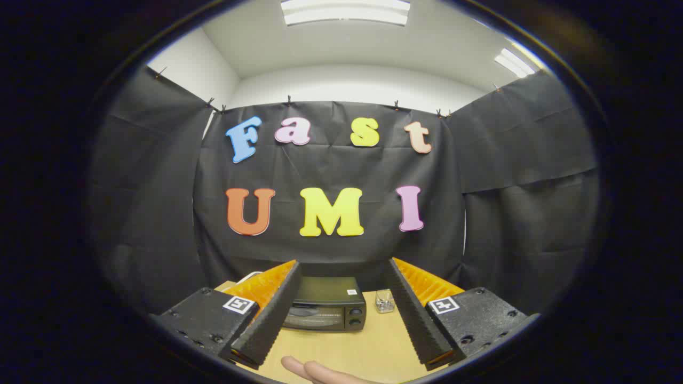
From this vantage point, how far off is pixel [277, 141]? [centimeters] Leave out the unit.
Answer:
103
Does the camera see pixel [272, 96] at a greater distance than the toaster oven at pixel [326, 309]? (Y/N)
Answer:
Y
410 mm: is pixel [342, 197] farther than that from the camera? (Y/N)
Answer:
Y
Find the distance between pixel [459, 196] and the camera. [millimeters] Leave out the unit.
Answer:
1039
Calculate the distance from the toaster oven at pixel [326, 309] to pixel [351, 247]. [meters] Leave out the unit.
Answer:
0.52
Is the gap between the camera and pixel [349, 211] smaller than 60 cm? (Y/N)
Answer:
N
